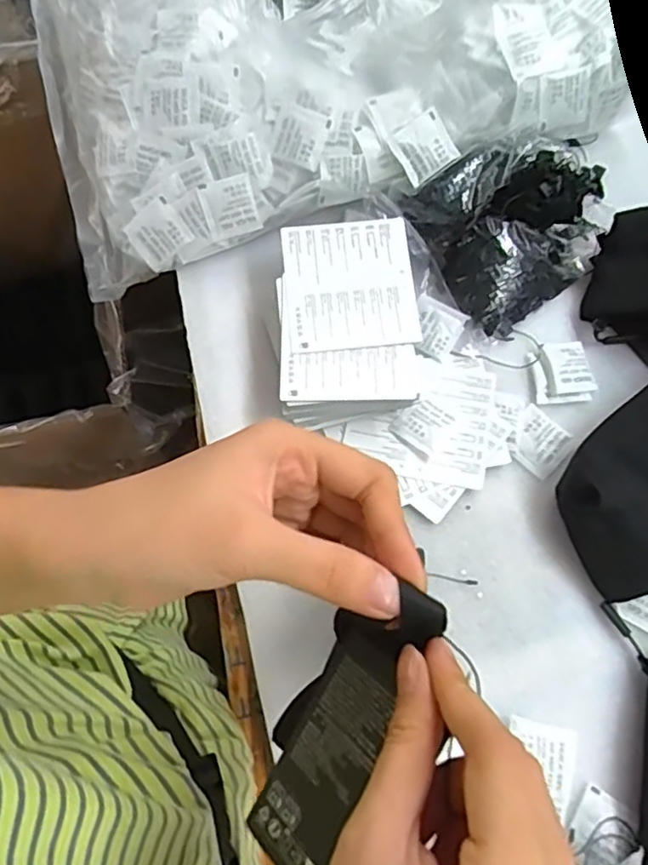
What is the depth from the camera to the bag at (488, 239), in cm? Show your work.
Opposite edges: (439, 273), (605, 170)
Actual size across the line of sight ≈ 14.6 cm
Size in the image = √((605 - 439)² + (273 - 170)²) = 195 px
Focal length ≈ 630 px
Distance from the camera = focal length × actual size / size in the image = 630 × 14.6 / 195 = 47.2 cm
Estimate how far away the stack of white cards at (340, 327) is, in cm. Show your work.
Opposite edges: (349, 222), (349, 405)
Actual size across the line of sight ≈ 13.2 cm
Size in the image = 405 - 222 = 183 px
Distance from the camera = focal length × actual size / size in the image = 630 × 13.2 / 183 = 45.4 cm
